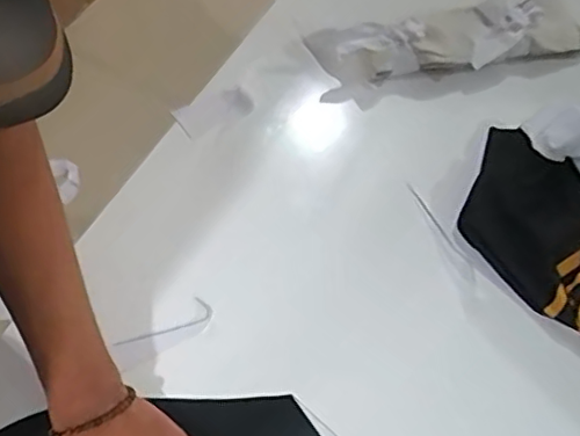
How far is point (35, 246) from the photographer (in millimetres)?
424

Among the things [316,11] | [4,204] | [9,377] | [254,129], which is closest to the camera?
[4,204]

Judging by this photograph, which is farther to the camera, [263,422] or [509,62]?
[509,62]

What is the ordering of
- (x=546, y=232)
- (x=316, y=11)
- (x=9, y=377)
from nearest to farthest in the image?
(x=9, y=377)
(x=546, y=232)
(x=316, y=11)

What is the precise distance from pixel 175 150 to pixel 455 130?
0.27 meters

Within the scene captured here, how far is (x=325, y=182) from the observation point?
2.166 feet

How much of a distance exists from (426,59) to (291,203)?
201 millimetres

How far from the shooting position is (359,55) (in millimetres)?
686

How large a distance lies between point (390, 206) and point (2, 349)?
0.37 metres

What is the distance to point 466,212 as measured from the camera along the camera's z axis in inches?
24.81

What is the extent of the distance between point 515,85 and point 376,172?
0.588ft

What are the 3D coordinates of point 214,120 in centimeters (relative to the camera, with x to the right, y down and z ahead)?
(-7.7, -9.8, 65.5)

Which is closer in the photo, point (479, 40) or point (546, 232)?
point (546, 232)

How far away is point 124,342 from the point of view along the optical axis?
0.51 m

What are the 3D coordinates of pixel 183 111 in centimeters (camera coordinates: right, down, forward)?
(-10.6, -10.5, 64.5)

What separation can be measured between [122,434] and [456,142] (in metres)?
0.42

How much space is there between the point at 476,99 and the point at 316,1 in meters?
0.34

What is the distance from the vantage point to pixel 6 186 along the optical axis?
0.41 meters

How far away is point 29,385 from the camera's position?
0.48 m

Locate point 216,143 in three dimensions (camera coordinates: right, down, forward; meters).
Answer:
(-0.074, -0.074, 0.648)

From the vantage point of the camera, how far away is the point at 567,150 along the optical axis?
635 millimetres

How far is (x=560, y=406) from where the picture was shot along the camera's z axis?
0.54 meters

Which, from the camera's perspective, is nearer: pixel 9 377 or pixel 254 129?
pixel 9 377
